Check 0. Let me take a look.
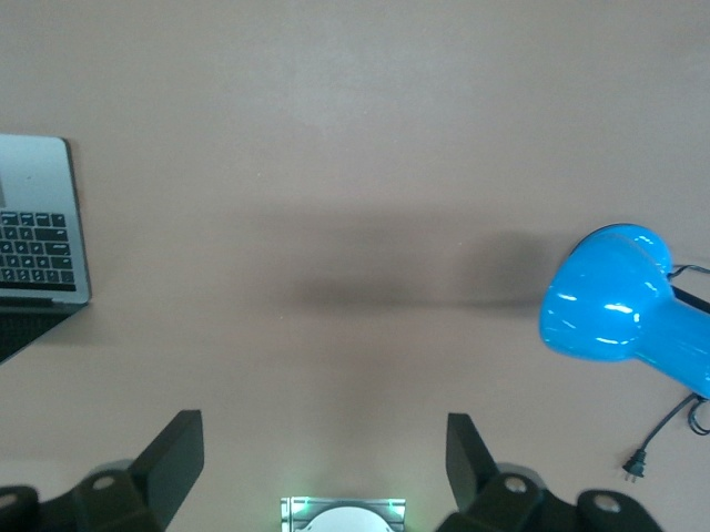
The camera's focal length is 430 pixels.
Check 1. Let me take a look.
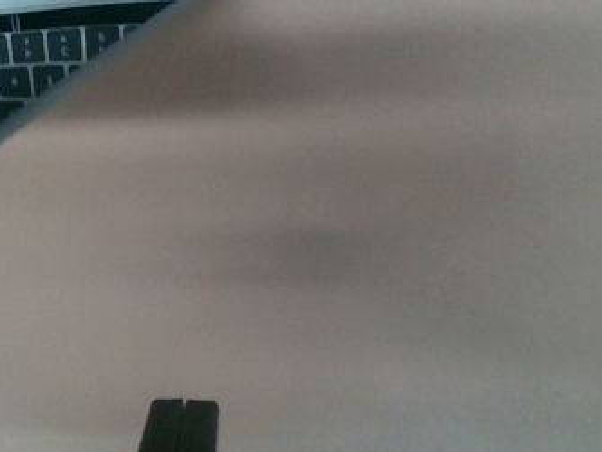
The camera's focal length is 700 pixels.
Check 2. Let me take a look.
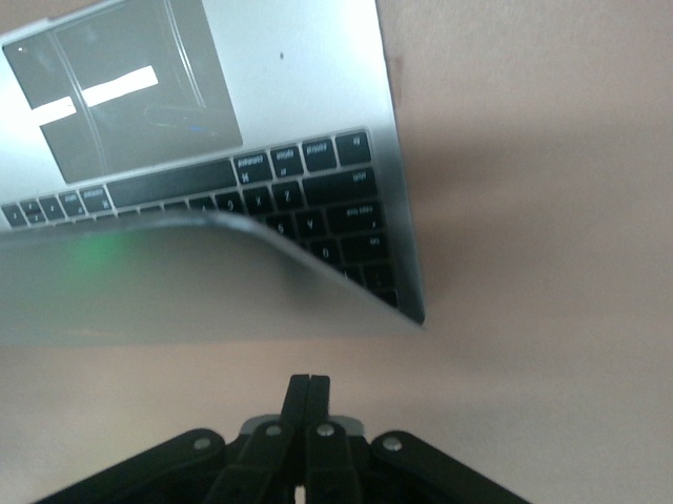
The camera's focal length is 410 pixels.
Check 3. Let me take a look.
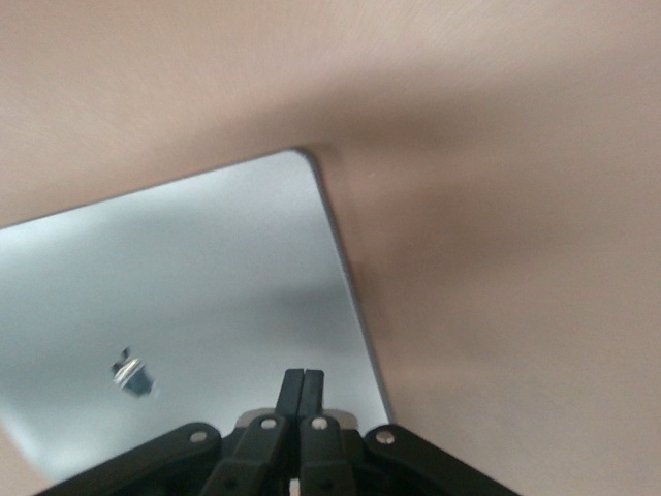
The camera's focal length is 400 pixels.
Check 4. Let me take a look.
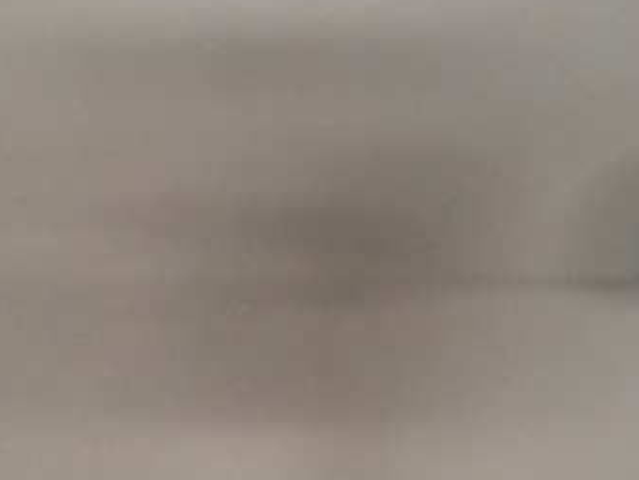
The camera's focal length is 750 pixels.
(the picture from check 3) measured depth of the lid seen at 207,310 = 21.9 centimetres.
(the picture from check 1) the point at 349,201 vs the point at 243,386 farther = The point at 243,386.
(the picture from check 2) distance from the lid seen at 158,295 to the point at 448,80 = 19.2 centimetres.
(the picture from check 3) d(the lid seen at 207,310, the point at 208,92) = 11.3 centimetres.
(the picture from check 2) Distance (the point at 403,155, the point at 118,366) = 29.2 centimetres.
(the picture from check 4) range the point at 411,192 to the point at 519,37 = 11.9 centimetres.
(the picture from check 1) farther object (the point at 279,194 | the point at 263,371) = The point at 263,371.
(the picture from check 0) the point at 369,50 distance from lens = 48.9 centimetres.
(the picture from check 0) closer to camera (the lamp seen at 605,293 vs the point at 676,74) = The lamp seen at 605,293.
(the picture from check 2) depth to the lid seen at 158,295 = 22.9 centimetres.
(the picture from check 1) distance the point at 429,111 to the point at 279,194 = 7.7 centimetres.
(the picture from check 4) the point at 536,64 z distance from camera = 50.3 centimetres.
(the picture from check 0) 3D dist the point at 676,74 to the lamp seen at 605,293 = 35.3 centimetres.
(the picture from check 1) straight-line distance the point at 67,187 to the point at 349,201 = 13.9 centimetres.
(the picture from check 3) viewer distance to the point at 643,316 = 18.0 centimetres.
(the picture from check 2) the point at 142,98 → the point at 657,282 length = 29.9 centimetres.
